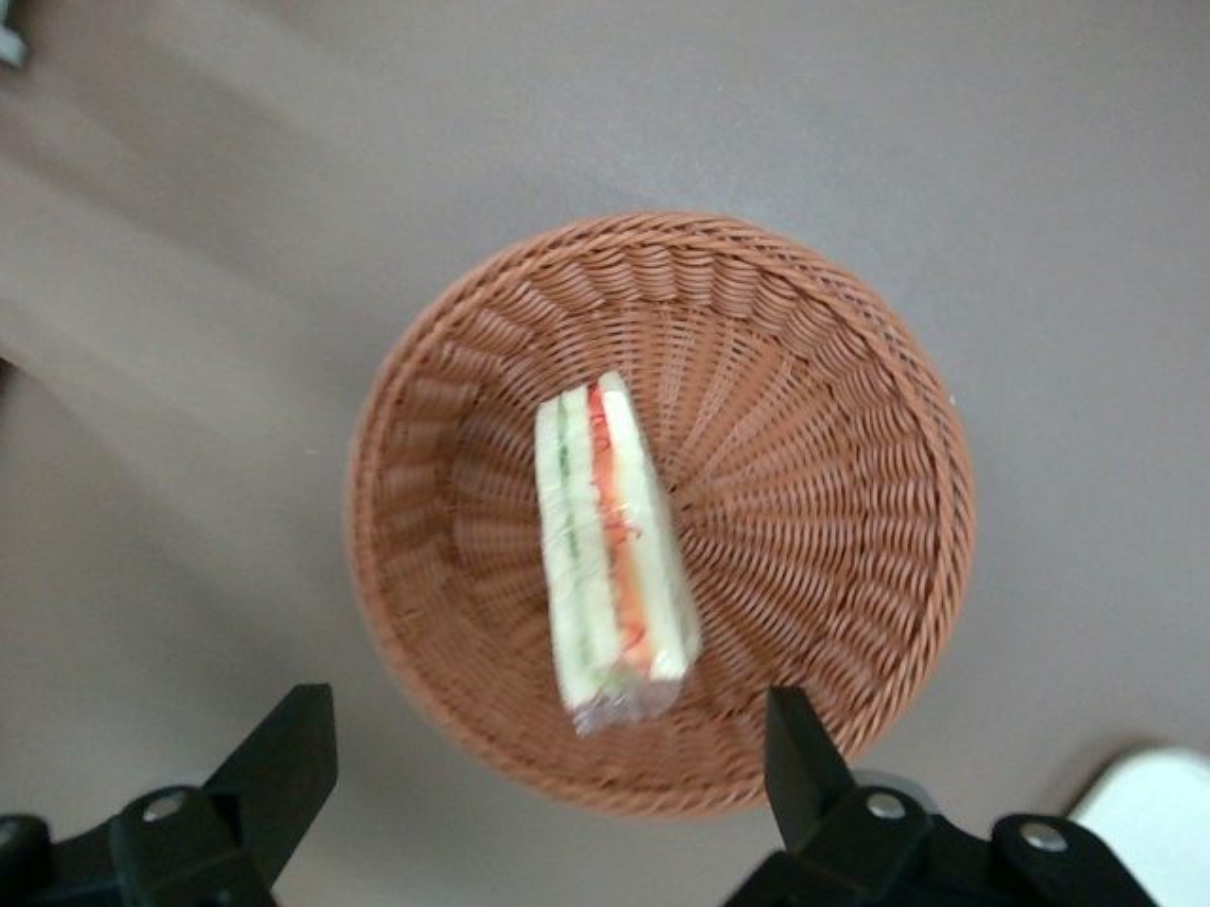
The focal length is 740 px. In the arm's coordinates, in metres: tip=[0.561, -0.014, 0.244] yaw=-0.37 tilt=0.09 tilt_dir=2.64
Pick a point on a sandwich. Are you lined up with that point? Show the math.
Sandwich: at (609, 558)
Going straight down, the gripper lands at: (609, 536)
Error right in the image ≈ 0.000 m
Error up in the image ≈ -0.009 m
Image right, in the arm's axes = (cos(yaw), sin(yaw)) = (cos(-0.37), sin(-0.37)) = (0.932, -0.362)
Image up, in the arm's axes = (-sin(yaw), cos(yaw)) = (0.362, 0.932)
Move = error right × image right + error up × image up = 0.000 × (0.932, -0.362) + (-0.009) × (0.362, 0.932) = (-0.003, -0.008) m
Target = tip + move = (0.561, -0.014) + (-0.003, -0.008) = (0.558, -0.022) m
Length of the move = √((-0.003)² + (-0.008)²) = 0.009 m
Lined up (within 0.02 m)? 0.009 < 0.02, so yes
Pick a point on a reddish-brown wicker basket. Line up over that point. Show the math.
Reddish-brown wicker basket: at (832, 475)
Going straight down, the gripper lands at: (609, 536)
Error right in the image ≈ 0.107 m
Error up in the image ≈ 0.012 m
Image right, in the arm's axes = (cos(yaw), sin(yaw)) = (cos(-0.37), sin(-0.37)) = (0.932, -0.362)
Image up, in the arm's axes = (-sin(yaw), cos(yaw)) = (0.362, 0.932)
Move = error right × image right + error up × image up = 0.107 × (0.932, -0.362) + 0.012 × (0.362, 0.932) = (0.104, -0.028) m
Target = tip + move = (0.561, -0.014) + (0.104, -0.028) = (0.665, -0.042) m
Length of the move = √(0.104² + (-0.028)²) = 0.108 m
Lined up before moving (within 0.02 m)? 0.108 ≥ 0.02, so no
